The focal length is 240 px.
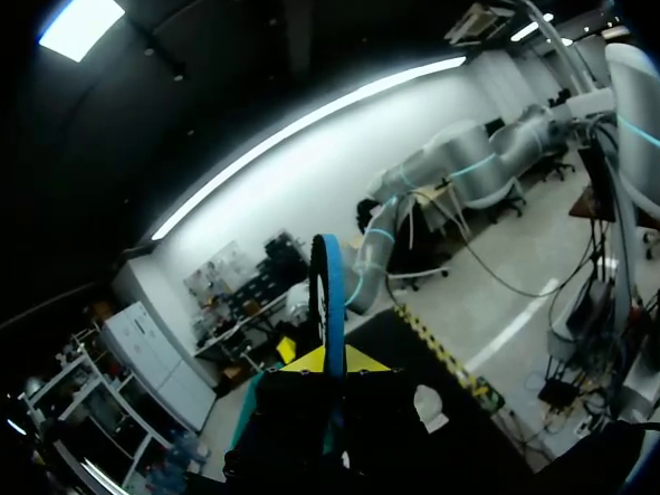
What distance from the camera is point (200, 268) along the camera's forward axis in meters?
3.31

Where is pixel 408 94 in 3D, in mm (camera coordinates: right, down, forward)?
(1278, -2588, 3201)

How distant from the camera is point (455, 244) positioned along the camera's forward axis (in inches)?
115.14

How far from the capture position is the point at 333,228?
3378 millimetres

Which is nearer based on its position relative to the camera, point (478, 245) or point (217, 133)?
point (478, 245)

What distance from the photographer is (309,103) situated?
279.3cm

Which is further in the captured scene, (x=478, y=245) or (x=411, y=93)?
(x=411, y=93)

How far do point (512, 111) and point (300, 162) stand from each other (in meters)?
4.18

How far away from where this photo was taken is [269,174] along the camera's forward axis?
3.25m

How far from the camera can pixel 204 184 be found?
2.61 m

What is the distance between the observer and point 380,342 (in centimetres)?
87.1

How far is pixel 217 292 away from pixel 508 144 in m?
3.78

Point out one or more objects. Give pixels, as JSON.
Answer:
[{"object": "insole", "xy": [328, 297]}]

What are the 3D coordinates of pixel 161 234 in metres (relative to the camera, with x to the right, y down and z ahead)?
(-2.458, -0.222, 2.799)

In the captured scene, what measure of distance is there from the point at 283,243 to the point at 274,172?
1.11 m

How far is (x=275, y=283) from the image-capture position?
2.95m

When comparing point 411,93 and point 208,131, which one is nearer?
point 208,131

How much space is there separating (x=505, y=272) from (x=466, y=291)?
1.430ft
